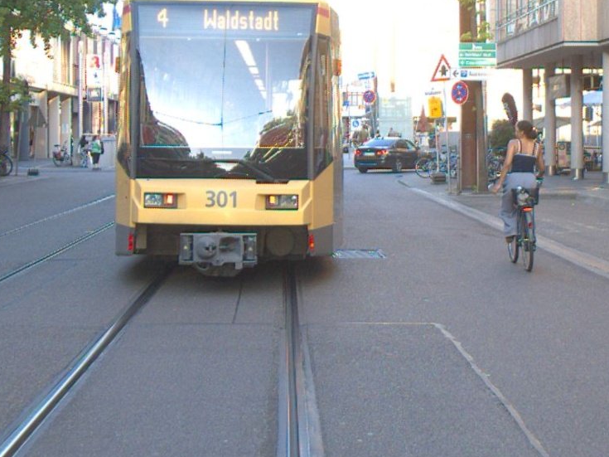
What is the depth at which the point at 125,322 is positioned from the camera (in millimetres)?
11478

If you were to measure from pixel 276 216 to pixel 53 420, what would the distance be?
5672 mm

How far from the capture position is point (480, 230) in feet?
73.9

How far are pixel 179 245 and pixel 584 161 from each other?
4058 centimetres

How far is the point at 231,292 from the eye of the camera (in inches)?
530

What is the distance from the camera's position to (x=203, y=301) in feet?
41.9

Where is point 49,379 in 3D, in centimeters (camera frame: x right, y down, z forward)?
(-166, 93, 887)

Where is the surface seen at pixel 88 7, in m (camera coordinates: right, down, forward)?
(-7.34, -7.15, 45.32)

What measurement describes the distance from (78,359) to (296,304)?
11.8 ft

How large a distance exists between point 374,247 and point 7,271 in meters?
5.34

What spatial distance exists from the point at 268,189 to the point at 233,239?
66 cm

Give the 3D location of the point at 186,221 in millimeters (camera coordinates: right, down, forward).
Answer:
(-1138, -73, 12970)

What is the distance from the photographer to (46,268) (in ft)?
53.6

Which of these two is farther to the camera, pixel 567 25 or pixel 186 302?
pixel 567 25

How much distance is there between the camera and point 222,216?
13.0 m

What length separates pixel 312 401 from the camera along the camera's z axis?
779cm

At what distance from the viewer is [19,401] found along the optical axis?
26.8 ft

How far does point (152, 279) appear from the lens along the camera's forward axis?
14.9 meters

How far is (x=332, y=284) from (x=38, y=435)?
713cm
